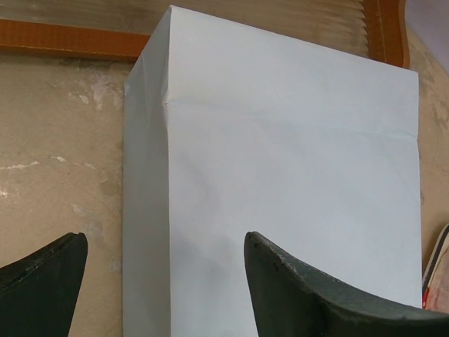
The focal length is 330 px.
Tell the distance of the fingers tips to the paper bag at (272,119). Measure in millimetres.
104
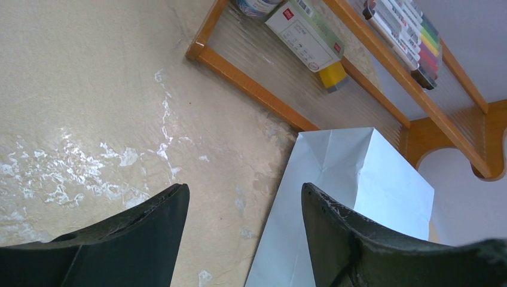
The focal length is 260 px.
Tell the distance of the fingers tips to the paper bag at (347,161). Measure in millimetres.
173
